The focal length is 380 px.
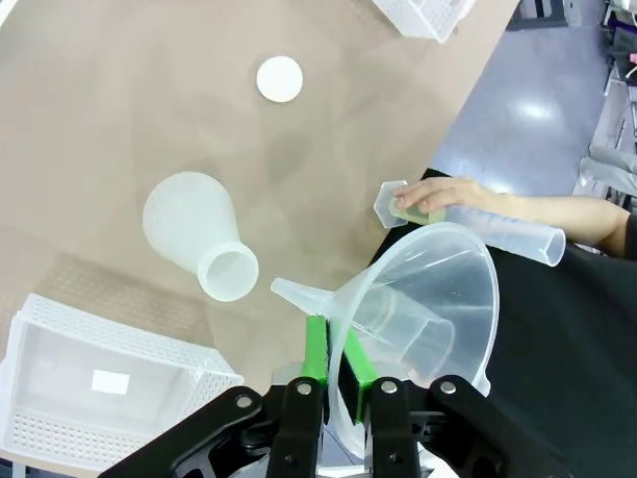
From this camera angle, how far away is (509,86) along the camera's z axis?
1909 millimetres

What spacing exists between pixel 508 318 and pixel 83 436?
616mm

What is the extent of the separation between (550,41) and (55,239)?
2835 millimetres

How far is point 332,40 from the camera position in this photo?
1.421ft

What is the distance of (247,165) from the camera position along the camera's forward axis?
17.15 inches

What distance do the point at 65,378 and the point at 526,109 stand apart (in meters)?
2.541

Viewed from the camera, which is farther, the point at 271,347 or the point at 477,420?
the point at 271,347

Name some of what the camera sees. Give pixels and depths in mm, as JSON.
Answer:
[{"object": "flask", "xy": [197, 247], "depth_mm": 293}, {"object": "funnel", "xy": [426, 288], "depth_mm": 187}]

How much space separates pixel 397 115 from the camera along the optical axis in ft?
1.712

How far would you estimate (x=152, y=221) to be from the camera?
1.285 feet

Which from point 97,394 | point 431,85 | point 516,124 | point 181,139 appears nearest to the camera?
point 181,139

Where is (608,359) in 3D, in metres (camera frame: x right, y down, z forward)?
(0.360, 0.147, 0.351)

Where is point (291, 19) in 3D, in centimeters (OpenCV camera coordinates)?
(-3.2, -26.3, 39.8)

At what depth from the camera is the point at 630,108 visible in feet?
10.199

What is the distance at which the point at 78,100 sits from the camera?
1.026 feet

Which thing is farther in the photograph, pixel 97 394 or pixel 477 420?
pixel 97 394

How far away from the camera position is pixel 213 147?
408 millimetres

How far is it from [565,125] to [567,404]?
9.011 feet
